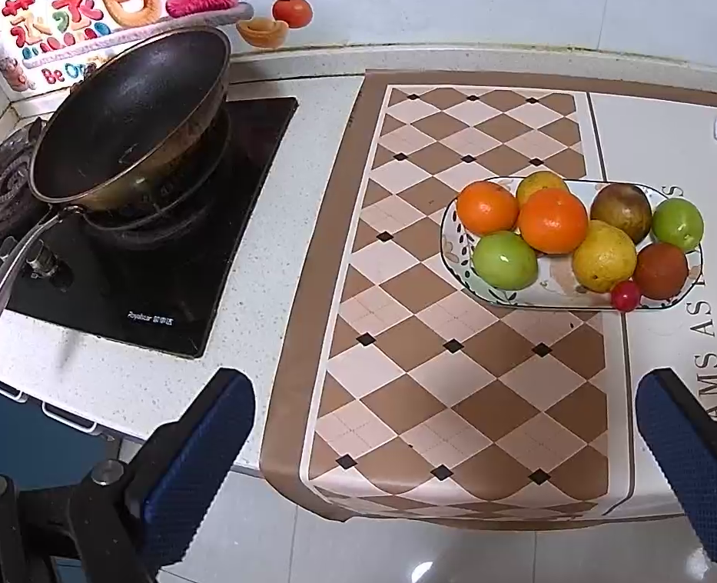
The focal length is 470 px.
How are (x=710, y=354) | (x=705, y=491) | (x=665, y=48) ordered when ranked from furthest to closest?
(x=665, y=48), (x=710, y=354), (x=705, y=491)

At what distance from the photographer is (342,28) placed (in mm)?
611

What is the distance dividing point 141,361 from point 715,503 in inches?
21.04

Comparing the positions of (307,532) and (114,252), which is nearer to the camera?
(114,252)

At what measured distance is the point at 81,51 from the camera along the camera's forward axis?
70.5cm

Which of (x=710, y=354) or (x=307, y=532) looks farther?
(x=307, y=532)

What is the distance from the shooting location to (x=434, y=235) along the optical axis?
19.60 inches

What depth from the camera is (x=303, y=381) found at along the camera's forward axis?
0.448 metres

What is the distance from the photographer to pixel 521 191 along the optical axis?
1.446 feet

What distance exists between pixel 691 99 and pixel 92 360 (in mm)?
891

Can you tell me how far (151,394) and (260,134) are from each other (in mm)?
375

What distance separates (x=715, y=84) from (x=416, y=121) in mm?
475

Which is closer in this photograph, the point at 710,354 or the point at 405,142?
the point at 710,354

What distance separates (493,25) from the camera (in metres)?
0.557

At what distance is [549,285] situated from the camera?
1.419ft

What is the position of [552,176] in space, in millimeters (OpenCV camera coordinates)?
(192, -113, 431)

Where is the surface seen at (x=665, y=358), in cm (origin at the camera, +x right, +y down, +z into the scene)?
(28.8, 7.2, 37.8)

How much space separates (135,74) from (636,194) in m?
0.673

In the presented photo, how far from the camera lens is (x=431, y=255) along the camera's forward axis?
48.7 centimetres

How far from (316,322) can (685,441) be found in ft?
1.357

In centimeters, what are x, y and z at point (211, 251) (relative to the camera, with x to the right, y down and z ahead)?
(-17.5, -4.3, 54.1)

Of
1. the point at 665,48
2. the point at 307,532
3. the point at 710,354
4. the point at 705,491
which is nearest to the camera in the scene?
the point at 705,491

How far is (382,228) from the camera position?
516 millimetres
